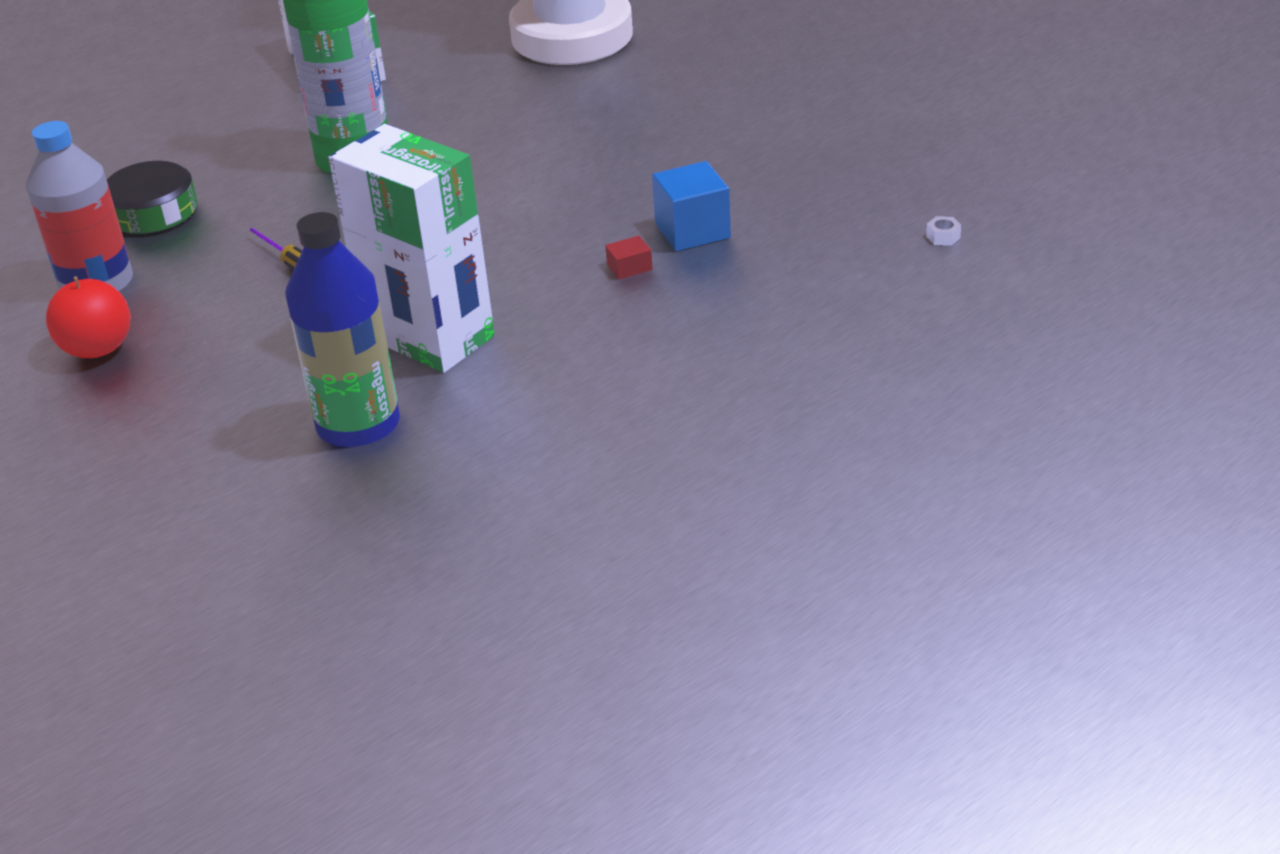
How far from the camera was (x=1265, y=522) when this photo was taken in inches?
47.98

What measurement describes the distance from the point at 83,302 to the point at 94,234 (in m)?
0.10

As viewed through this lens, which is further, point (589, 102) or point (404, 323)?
point (589, 102)

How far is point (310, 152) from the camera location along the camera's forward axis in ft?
5.64

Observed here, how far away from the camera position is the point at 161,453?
4.449 feet

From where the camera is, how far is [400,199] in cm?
132.7

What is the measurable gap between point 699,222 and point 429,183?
0.973 feet

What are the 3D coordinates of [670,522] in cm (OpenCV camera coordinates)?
(2.2, 6.9, 125.7)

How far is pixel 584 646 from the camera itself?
116.4cm

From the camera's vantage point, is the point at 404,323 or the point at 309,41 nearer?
the point at 404,323

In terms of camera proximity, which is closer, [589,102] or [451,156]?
[451,156]

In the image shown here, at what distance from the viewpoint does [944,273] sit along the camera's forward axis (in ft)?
4.88

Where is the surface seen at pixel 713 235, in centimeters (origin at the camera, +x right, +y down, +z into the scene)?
(6.5, -17.0, 154.1)

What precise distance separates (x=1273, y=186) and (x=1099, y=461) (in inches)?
17.23

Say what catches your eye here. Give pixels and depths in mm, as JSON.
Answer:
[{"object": "bottle", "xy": [75, 211], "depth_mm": 1481}]

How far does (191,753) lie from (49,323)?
1.576ft

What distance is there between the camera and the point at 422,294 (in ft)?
4.51

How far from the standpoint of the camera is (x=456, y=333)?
1.41 m
